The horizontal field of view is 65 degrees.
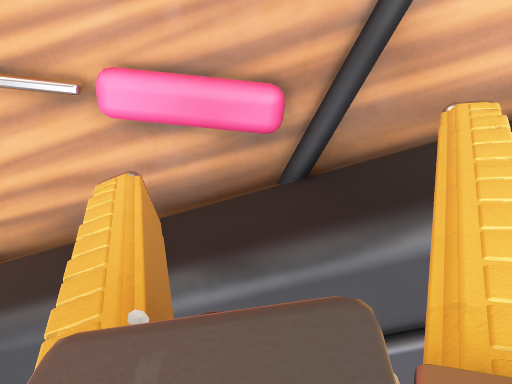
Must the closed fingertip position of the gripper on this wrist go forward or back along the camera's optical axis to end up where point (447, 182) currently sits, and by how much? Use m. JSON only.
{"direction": "back", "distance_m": 0.062}

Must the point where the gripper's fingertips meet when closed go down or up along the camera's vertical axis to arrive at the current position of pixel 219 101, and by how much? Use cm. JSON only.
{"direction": "up", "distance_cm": 4.1}

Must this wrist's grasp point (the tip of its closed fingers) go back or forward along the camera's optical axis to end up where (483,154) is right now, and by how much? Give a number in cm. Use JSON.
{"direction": "back", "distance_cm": 5.9}

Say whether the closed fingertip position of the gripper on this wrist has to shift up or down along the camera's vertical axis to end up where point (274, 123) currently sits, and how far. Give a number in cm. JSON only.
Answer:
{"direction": "up", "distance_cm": 3.0}

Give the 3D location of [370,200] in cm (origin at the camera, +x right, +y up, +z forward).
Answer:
(5.8, -0.4, 20.4)

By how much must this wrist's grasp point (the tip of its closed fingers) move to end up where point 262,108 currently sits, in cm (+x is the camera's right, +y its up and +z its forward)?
(-1.0, 3.7, 5.7)

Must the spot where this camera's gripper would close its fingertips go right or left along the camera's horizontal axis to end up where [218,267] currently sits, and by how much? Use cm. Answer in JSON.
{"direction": "left", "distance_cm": 3.2}

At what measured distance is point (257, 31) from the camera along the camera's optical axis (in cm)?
22.5

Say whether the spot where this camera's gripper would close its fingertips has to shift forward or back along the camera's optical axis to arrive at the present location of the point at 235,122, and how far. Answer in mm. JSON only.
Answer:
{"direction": "forward", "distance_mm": 62}

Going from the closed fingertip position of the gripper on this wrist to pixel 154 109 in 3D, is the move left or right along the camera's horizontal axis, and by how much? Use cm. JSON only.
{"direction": "left", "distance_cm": 7.1}

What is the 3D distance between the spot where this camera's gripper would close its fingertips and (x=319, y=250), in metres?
0.048

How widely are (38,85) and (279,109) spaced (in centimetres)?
14.0

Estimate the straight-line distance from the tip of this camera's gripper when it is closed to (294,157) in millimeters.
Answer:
81

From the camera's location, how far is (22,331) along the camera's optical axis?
226 millimetres

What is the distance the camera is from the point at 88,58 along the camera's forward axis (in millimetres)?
236

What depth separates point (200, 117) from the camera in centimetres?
23.0

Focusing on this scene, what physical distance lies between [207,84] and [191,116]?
0.80 inches

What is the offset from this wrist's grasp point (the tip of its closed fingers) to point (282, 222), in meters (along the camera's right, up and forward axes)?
(0.001, -0.026, 0.045)

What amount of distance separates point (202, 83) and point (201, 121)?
0.021 m

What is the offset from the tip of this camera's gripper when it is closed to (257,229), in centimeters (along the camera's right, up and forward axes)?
(-1.2, -3.0, 4.8)
